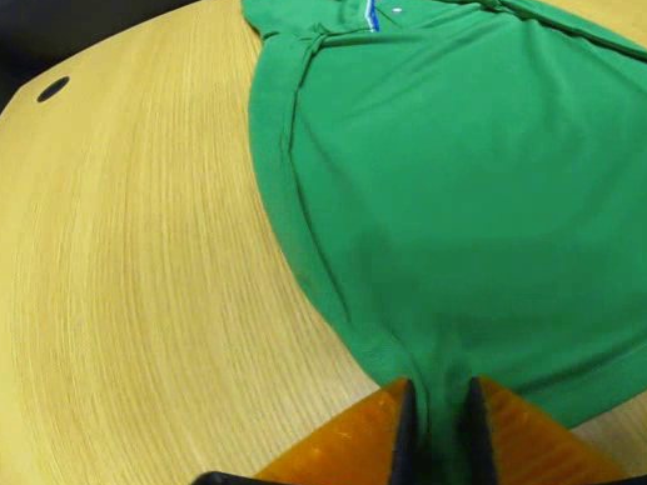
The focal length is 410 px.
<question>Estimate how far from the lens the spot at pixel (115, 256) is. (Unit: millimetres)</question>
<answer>206mm</answer>
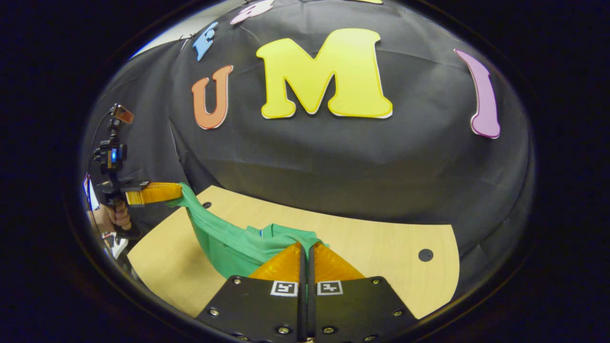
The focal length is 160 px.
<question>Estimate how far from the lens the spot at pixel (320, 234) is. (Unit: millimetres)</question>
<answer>414mm</answer>
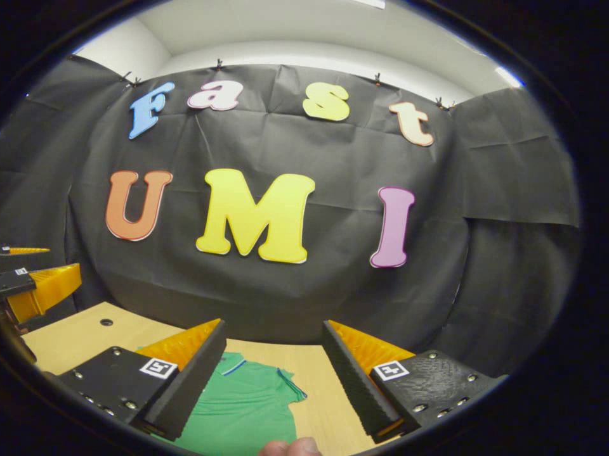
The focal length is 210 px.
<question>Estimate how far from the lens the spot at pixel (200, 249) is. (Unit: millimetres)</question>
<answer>572mm</answer>
